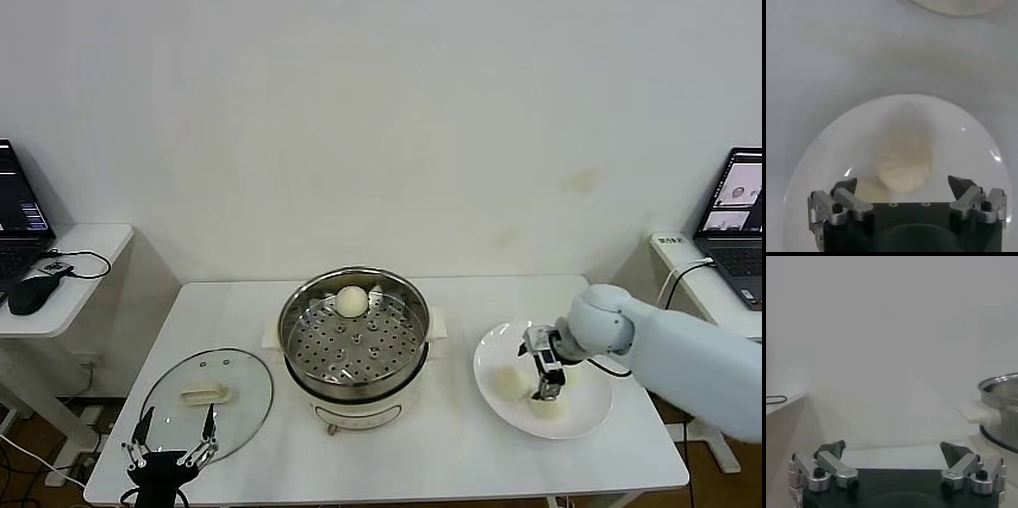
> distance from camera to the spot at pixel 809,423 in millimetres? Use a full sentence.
Seen from the camera, the spot at pixel 809,423 lies at a depth of 791 mm.
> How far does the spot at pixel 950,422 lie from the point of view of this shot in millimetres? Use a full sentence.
Looking through the camera, the spot at pixel 950,422 is about 731 mm away.
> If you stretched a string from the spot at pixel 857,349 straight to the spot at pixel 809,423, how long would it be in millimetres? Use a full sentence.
The vector from the spot at pixel 857,349 to the spot at pixel 809,423 has a length of 287 mm.
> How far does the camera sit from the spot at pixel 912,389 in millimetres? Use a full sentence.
The range from the camera to the spot at pixel 912,389 is 735 mm.
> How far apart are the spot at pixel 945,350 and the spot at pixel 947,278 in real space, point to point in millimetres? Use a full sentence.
The spot at pixel 945,350 and the spot at pixel 947,278 are 198 mm apart.
